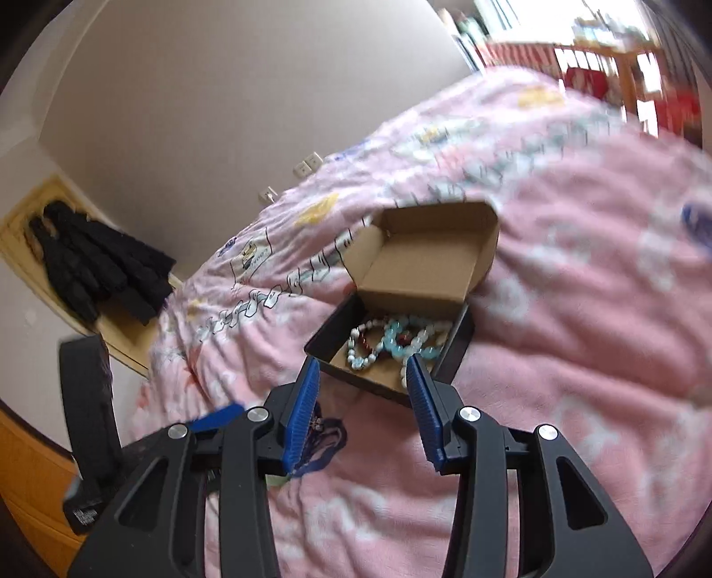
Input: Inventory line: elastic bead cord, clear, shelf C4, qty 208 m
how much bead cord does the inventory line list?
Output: 208 m
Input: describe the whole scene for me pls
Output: A gripper with two blue-padded fingers is over a bed-like surface covered in a pink patterned blanket. In front of it is an open box with beaded bracelets inside. Dark coats hang on the left and there's a bright area with wooden furniture at the back right.
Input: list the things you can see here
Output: An open cardboard box of beaded bracelets, a pink patterned blanket, dark coats hanging on the left, wall outlets and a black gripper with blue finger pads.
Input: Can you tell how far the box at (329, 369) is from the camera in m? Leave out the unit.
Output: 0.271
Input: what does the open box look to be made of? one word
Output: Cardboard
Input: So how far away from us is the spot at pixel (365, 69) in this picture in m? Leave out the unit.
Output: 1.179
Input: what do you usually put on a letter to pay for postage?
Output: A stamp
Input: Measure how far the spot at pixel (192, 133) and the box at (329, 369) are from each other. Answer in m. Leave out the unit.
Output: 1.843
